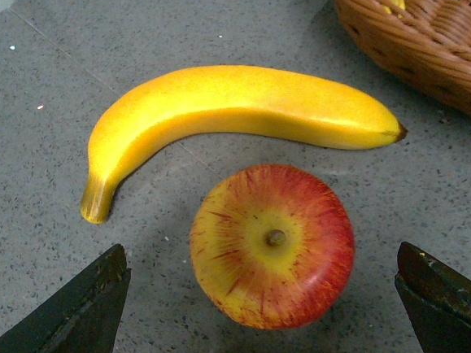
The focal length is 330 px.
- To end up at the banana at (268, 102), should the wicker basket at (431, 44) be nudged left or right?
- left
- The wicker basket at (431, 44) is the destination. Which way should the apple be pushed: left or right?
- right
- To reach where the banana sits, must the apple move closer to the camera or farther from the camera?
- farther
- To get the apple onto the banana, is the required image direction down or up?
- up
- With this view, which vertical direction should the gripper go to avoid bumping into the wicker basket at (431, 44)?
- down
